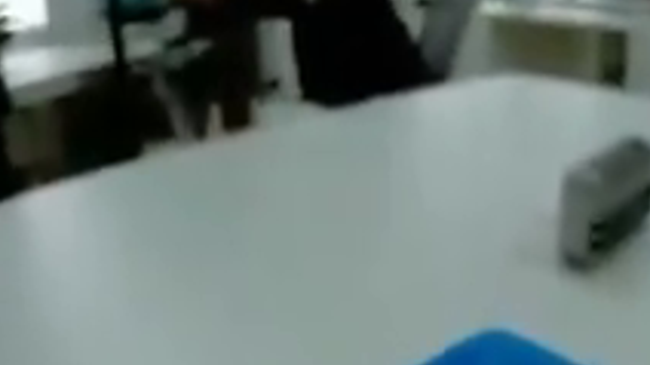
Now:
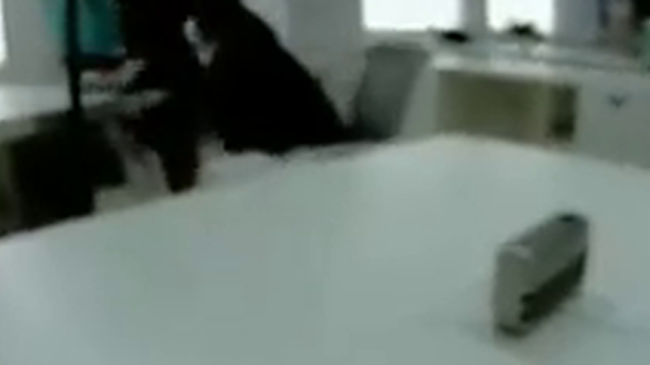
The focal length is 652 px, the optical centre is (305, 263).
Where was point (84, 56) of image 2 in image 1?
[125, 9]
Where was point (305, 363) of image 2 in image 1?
[361, 299]
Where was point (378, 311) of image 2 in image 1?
[438, 245]
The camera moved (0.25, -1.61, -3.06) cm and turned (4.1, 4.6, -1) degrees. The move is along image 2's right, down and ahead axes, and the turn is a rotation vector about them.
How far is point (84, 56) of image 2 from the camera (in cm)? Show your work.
Match in image 1: (125, 9)
Lens distortion: too large to triangulate
Estimated depth ≈ 173.2 cm
